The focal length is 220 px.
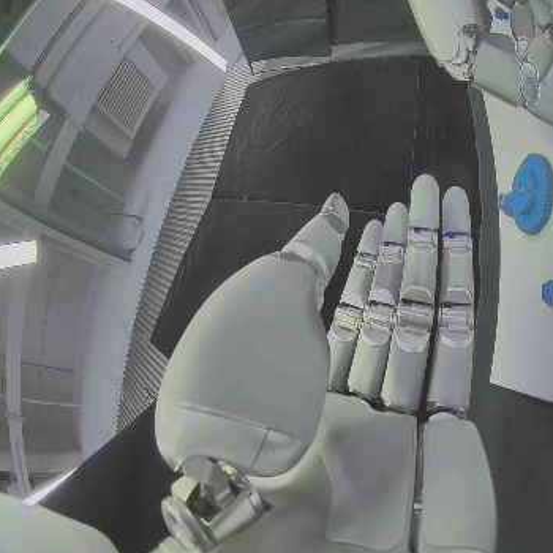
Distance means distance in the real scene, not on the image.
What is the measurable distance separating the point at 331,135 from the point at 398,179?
1.161ft

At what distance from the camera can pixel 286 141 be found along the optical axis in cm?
95.4

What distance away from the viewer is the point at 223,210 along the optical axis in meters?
1.096

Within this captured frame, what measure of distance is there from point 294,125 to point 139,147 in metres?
1.631

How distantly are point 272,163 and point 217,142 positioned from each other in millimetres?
613

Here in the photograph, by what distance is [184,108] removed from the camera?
1693mm

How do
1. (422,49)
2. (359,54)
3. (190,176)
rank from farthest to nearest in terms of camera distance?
1. (190,176)
2. (359,54)
3. (422,49)

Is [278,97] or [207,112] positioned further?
[207,112]

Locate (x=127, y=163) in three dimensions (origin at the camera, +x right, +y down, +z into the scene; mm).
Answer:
(-1437, -828, 1665)

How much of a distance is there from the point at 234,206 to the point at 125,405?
5.031 feet

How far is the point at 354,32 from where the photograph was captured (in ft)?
2.733

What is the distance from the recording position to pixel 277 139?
3.256 ft

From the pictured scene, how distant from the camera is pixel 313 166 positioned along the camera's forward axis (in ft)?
2.765

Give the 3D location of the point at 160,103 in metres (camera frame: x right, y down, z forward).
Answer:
(-1.214, -1.366, 1.731)

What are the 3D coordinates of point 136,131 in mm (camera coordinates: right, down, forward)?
(-1358, -1065, 1630)

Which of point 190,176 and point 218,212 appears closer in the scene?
point 218,212

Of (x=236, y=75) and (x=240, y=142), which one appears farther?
(x=236, y=75)

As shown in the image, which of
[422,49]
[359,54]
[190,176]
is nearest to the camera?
[422,49]

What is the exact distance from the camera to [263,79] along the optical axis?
1.202 meters

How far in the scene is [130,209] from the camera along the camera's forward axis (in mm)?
1638

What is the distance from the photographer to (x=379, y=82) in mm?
740

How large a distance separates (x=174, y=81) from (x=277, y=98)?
1542 mm

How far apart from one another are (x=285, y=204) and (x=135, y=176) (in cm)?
163.5
